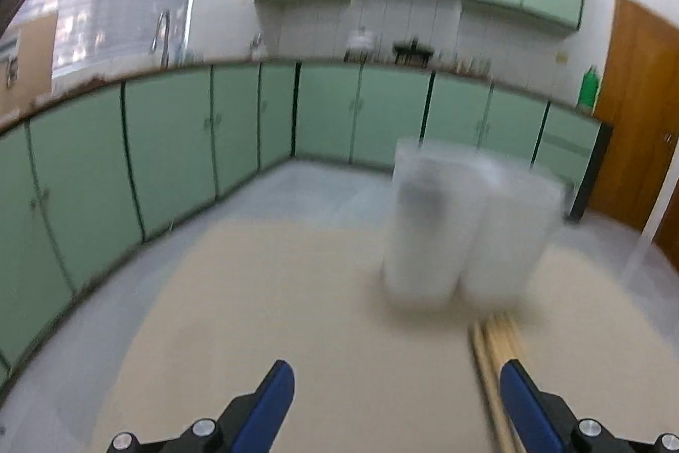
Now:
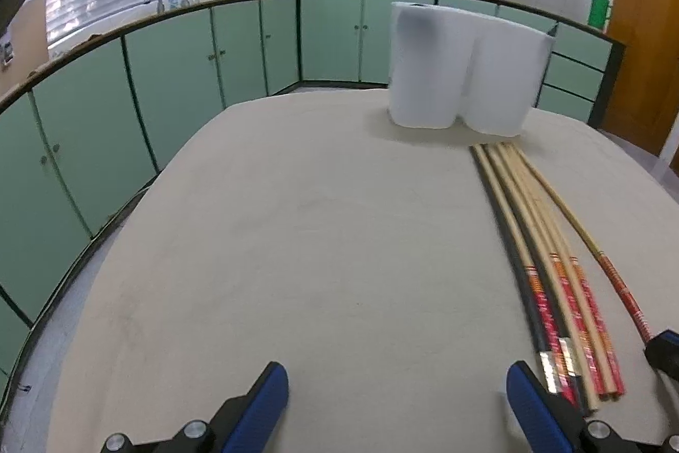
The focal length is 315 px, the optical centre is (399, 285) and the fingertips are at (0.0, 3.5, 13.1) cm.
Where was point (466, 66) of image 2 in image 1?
[471, 237]
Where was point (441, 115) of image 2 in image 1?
[439, 292]
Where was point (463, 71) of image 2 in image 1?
[467, 242]
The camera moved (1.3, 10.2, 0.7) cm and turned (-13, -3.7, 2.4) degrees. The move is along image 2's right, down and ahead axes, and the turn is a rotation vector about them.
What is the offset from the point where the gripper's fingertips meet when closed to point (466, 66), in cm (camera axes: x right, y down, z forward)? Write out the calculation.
Same point in image 1: (471, 237)
Lens distortion: too large to triangulate
Depth ~ 22.7 cm
Right of the camera ~ 6.1 cm
Down from the camera ~ -19.5 cm
From the fingertips = (right, down, depth) - fingertips = (6.1, -19.5, 22.7) - (0.0, 3.5, 13.1) = (6.1, -23.0, 9.6) cm
Would the fingertips close on that exact spot? no
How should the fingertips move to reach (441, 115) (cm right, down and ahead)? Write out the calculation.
Same point in image 1: (439, 292)
Lens distortion: too large to triangulate
Depth ~ 26.9 cm
Right of the camera ~ 4.1 cm
Down from the camera ~ -16.2 cm
From the fingertips = (right, down, depth) - fingertips = (4.1, -16.2, 26.9) - (0.0, 3.5, 13.1) = (4.1, -19.7, 13.8) cm
Would the fingertips close on that exact spot? no
